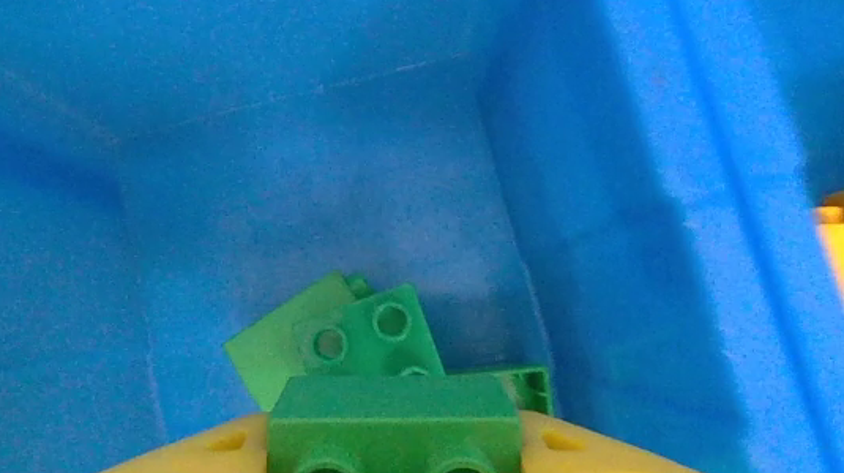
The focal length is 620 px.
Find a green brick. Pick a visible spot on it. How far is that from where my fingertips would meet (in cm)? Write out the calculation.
Where the fingertips would meet: at (390, 449), depth: about 9.3 cm
Green brick: at (264, 353), depth: about 17.0 cm
Ahead = object depth - fingertip depth = 17.0 - 9.3 = 7.7 cm
Right of the fingertips: about -3.4 cm
Down from the fingertips: about 0.3 cm
Total distance = sqrt(ahead^2 + right^2 + down^2) = sqrt(7.7^2 + (-3.4)^2 + 0.3^2) = 8.4 cm
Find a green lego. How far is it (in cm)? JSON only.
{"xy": [396, 469], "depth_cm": 7.2}
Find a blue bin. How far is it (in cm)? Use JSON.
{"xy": [186, 78], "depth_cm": 17.6}
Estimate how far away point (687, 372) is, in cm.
10.7
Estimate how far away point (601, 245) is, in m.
0.134
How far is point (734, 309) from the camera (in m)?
0.092
